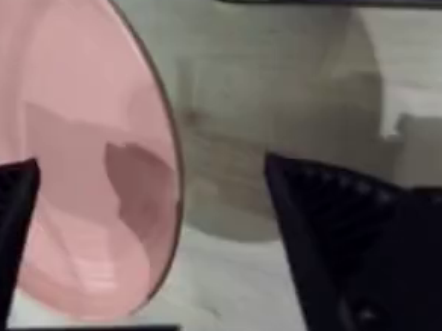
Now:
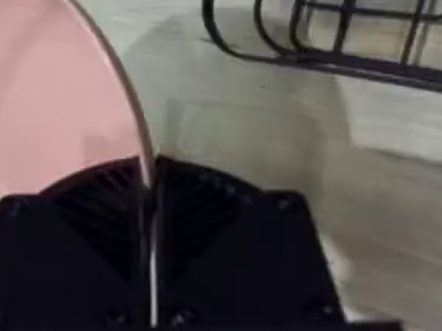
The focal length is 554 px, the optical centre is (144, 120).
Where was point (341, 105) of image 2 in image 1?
[361, 38]
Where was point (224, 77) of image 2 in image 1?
[231, 26]
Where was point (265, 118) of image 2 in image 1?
[278, 63]
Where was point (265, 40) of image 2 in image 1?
out of view
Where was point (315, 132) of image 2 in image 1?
[331, 70]
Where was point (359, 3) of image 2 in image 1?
out of view
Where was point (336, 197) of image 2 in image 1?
[360, 136]
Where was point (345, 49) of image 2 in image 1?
out of view
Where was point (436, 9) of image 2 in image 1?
out of view
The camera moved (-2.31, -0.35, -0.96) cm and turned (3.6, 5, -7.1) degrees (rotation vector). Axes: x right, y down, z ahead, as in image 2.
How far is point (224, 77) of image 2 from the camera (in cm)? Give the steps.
Match in image 1: (231, 26)
Lens distortion: small
Corrected for the turn = (231, 26) rotated by (-3.6, -5, 7.1) degrees = (190, 70)
Parallax in x = 190 - 224 = -34 px
Pixels from centre = 190 - 144 = 46 px
Depth = (focal length * move right - pixels from centre * move ahead) / parallax = (554 * (-2.31) - 46 * (-0.96)) / (-34) = (-1279.74 - (-44.16)) / (-34) = -1235.58 / (-34) = 36.3 cm
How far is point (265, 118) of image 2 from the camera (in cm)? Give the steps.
Match in image 1: (278, 63)
Lens distortion: small
Corrected for the turn = (278, 63) rotated by (-3.6, -5, 7.1) degrees = (231, 112)
Parallax in x = 231 - 265 = -34 px
Pixels from centre = 231 - 144 = 87 px
Depth = (focal length * move right - pixels from centre * move ahead) / parallax = (554 * (-2.31) - 87 * (-0.96)) / (-34) = (-1279.74 - (-83.52)) / (-34) = -1196.22 / (-34) = 35.2 cm
